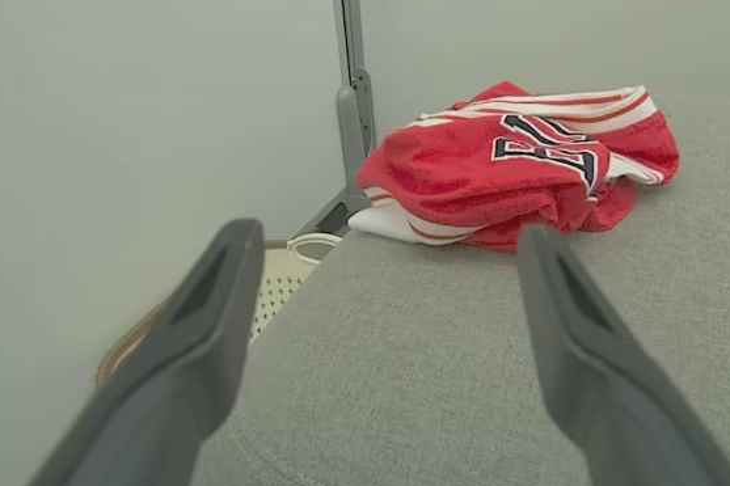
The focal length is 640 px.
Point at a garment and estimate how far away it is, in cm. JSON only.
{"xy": [513, 160], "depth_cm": 35.2}
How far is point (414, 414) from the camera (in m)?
0.29
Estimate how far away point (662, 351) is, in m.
0.30
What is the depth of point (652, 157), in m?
0.41
